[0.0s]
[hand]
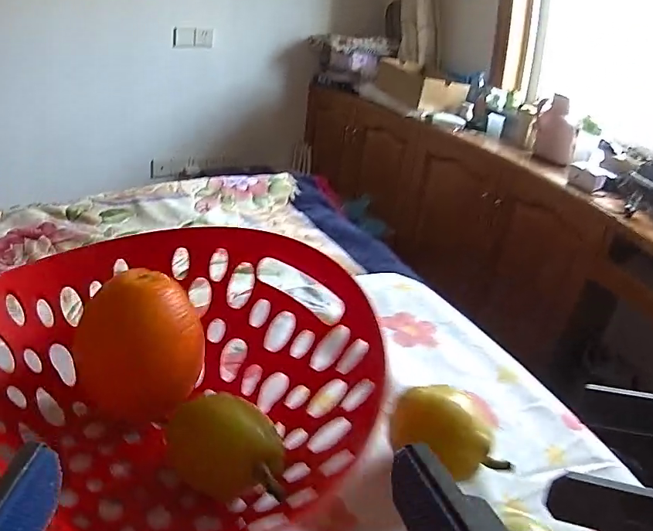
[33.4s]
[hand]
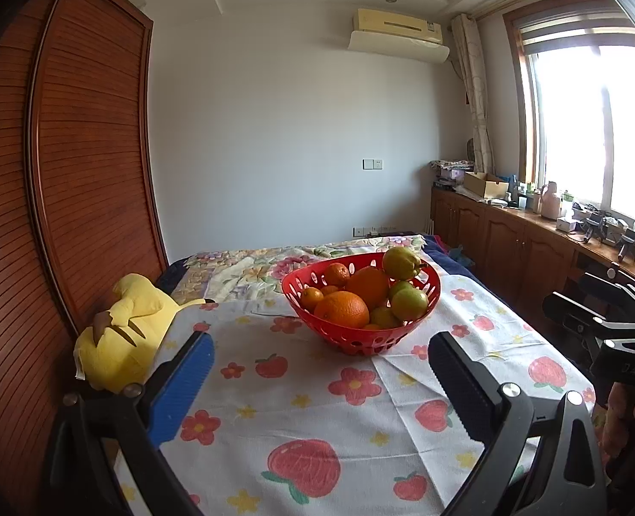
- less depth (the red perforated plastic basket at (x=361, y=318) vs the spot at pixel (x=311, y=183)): The red perforated plastic basket at (x=361, y=318).
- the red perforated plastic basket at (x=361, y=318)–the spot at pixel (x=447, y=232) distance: 79.4 inches.
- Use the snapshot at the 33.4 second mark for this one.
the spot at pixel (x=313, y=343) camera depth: 15.8 inches.
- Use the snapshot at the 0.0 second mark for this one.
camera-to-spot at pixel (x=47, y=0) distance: 54.5 inches.
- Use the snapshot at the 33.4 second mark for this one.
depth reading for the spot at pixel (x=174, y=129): 69.1 inches.
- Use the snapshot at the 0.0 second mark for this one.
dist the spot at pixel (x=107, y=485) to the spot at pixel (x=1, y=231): 39.7 inches.
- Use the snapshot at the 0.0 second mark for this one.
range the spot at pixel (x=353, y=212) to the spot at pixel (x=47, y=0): 58.4 inches.
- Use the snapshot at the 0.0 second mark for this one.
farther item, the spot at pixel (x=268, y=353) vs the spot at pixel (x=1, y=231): The spot at pixel (x=1, y=231).
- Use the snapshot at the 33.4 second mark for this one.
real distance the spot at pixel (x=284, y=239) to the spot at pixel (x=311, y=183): 21.2 inches.
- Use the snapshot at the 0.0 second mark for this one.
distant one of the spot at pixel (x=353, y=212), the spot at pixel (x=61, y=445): The spot at pixel (x=353, y=212).
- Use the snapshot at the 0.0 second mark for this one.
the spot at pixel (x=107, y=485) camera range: 8.8 inches.
